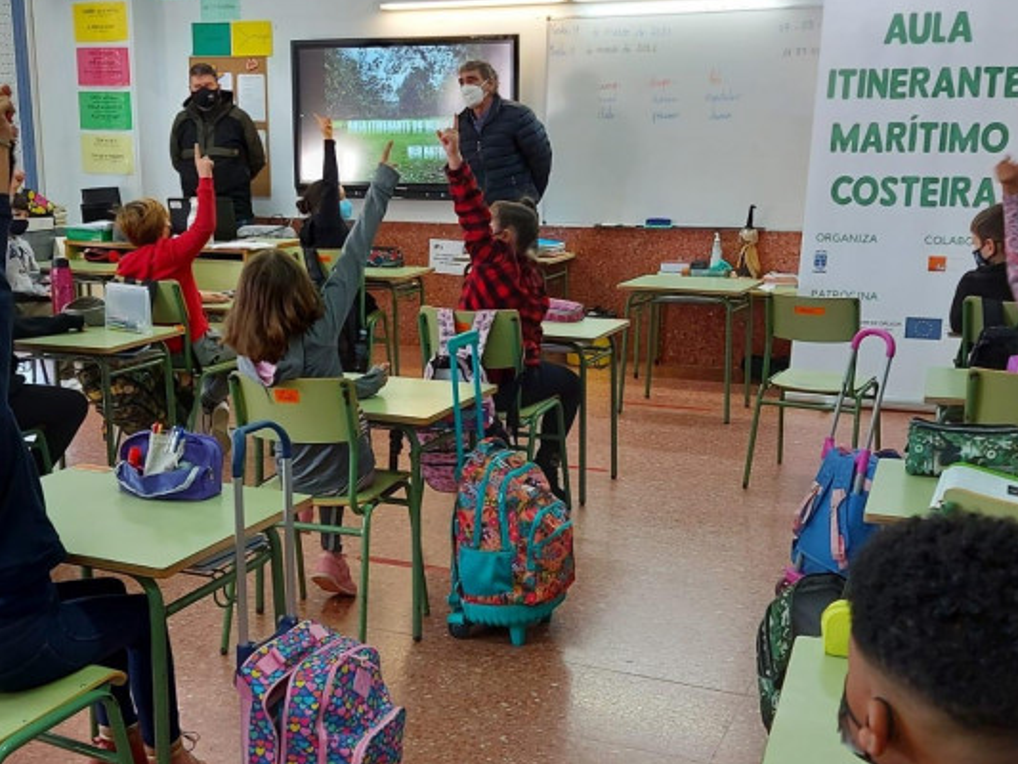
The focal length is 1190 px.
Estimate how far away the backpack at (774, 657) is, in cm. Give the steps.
Edge pixels: (845, 574), (762, 723)
Actual span ≈ 34.8 cm
Span in pixels = √((845 − 762)² + (723 − 574)²) = 171 px
Depth = focal length × actual span / span in pixels = 1190 × 34.8 / 171 = 242.2 cm
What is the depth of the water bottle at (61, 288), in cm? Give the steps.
Edge pixels: (61, 257), (62, 311)
Actual span ≈ 23.5 cm
Span in pixels = √((62 − 61)² + (311 − 257)²) = 54 px
Depth = focal length × actual span / span in pixels = 1190 × 23.5 / 54 = 517.9 cm
